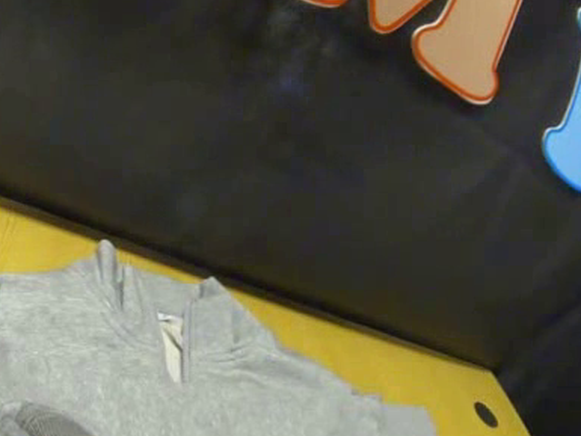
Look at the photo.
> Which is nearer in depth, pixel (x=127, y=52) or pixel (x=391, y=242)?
Pixel (x=127, y=52) is the nearer one.
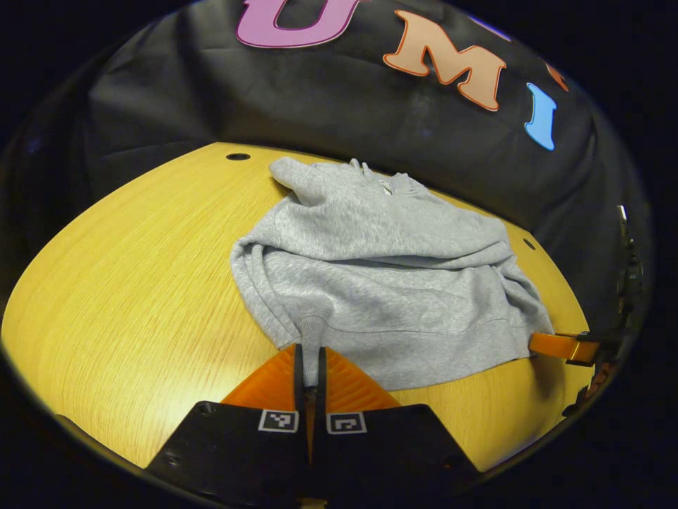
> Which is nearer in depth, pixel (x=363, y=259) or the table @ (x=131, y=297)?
The table @ (x=131, y=297) is the nearer one.
